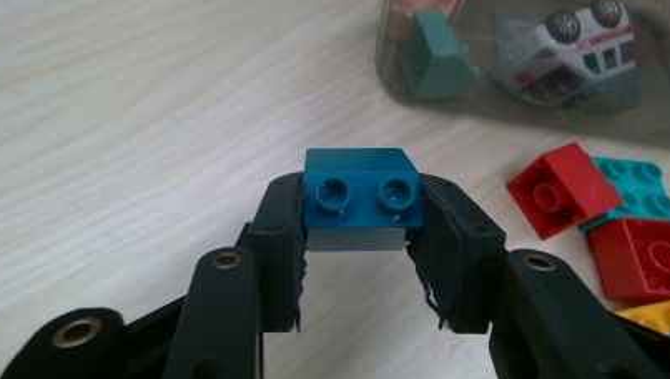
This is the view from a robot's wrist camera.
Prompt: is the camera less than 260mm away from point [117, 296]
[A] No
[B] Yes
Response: B

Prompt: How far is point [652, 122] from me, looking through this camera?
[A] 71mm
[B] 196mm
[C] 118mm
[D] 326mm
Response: B

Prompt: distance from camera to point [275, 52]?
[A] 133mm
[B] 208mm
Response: B

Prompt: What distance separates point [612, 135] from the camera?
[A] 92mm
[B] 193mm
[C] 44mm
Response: B

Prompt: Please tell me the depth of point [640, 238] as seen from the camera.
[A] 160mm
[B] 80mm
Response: A

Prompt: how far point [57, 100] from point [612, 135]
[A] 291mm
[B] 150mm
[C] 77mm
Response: A

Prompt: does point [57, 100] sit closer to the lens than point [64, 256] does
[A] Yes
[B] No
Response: B

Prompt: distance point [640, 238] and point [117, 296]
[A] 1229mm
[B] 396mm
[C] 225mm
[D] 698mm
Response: C

